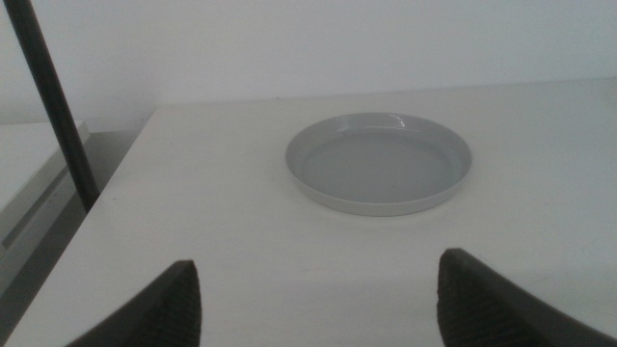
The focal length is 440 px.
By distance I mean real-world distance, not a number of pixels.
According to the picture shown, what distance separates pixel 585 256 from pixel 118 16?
578 millimetres

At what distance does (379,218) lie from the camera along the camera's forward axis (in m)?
0.385

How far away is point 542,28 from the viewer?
0.585 m

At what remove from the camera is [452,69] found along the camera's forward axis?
2.007 feet

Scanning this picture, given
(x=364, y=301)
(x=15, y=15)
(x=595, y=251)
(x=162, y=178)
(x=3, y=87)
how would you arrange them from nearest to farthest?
(x=364, y=301)
(x=595, y=251)
(x=15, y=15)
(x=162, y=178)
(x=3, y=87)

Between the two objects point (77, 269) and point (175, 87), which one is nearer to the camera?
point (77, 269)

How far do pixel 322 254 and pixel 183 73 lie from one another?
37.9 centimetres

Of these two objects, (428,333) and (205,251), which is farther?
(205,251)

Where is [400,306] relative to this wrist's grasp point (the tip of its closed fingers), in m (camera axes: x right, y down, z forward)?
(0.059, 0.060, 0.181)

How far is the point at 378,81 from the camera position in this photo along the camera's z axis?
619 mm

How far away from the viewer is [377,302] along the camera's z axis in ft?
1.000

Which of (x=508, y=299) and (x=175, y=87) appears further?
(x=175, y=87)

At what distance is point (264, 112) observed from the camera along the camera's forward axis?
60.5 cm

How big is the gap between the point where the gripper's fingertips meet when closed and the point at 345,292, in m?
0.203

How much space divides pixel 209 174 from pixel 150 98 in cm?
22.8

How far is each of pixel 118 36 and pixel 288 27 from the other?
226 millimetres

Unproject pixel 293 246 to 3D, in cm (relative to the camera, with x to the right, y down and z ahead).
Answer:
(-1.2, 6.0, 36.0)

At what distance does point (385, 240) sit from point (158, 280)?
27.8 cm

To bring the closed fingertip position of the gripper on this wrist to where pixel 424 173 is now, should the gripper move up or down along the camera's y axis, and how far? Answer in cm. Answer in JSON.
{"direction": "up", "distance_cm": 3.2}

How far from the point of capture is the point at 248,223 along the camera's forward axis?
39.1 centimetres

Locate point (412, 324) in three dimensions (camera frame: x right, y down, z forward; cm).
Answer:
(6.8, 9.9, 28.7)

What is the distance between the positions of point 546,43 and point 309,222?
0.441 metres

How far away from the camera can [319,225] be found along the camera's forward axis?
0.383 meters

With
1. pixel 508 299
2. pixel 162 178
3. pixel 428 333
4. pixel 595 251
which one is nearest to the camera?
pixel 508 299

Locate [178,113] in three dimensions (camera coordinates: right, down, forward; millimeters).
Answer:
(-184, -86, 621)

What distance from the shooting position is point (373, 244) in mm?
357

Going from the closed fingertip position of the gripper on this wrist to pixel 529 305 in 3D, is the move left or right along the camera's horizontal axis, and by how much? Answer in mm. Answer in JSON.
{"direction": "right", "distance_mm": 39}
